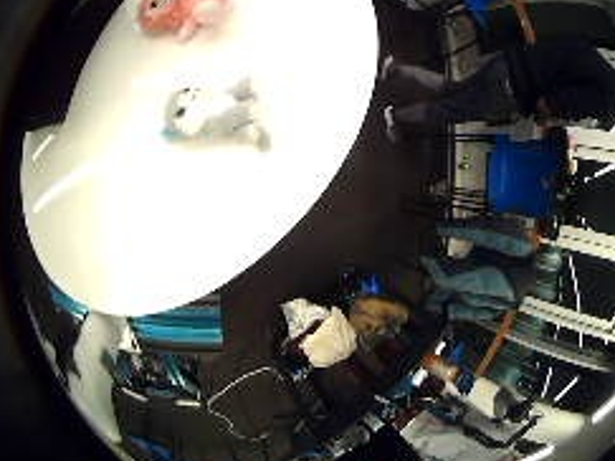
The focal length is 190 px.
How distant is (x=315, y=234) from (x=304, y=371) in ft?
2.957

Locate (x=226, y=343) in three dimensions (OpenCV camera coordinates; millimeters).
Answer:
(-557, 726, 1130)

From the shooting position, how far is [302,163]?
33.0cm

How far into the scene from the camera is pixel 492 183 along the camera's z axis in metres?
0.725

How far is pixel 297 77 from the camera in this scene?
10.89 inches

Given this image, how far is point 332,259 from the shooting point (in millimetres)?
1298

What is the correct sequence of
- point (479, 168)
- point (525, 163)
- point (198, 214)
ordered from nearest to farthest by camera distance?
point (198, 214)
point (525, 163)
point (479, 168)

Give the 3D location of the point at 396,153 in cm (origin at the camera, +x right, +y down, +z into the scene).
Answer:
(67.7, -60.7, 129.0)

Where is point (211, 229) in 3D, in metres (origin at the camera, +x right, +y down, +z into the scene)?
(-0.159, 0.001, 0.306)

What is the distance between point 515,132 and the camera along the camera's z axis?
2.315 feet

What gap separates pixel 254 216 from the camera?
32.6cm

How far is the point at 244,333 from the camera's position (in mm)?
1165

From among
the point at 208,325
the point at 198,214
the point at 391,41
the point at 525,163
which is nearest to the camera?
the point at 198,214

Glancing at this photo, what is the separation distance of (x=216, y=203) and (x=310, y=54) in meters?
0.315

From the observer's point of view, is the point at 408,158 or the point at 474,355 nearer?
the point at 408,158

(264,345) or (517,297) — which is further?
(264,345)

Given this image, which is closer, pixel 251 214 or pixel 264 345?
pixel 251 214

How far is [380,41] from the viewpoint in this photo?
0.955m

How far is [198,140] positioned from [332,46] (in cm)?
31.0

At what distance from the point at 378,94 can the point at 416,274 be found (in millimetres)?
1794

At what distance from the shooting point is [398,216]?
146.4cm

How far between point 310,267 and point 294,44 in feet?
3.747

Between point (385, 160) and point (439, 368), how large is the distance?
133.4cm
